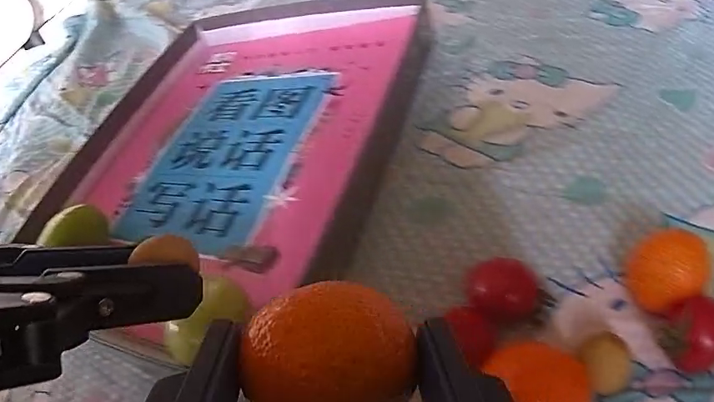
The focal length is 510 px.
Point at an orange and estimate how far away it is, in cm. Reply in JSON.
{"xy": [329, 352], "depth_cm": 10.2}
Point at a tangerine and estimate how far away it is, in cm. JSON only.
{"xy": [547, 382], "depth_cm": 15.7}
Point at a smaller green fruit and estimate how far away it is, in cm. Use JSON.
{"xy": [223, 299], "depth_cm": 20.4}
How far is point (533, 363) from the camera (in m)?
0.165
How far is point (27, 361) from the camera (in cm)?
9.0
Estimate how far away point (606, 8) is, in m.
0.337
